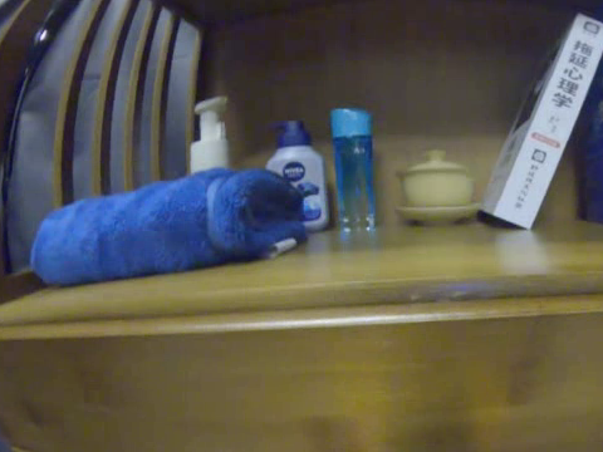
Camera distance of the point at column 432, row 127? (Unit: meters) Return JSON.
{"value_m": 0.460}
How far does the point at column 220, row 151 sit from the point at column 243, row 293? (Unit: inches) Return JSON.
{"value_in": 12.8}
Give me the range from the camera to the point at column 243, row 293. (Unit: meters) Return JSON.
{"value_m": 0.145}
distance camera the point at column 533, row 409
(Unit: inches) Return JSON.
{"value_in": 3.9}
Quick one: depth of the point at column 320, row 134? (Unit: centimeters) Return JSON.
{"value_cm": 49.0}
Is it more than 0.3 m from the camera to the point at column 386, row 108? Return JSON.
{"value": true}
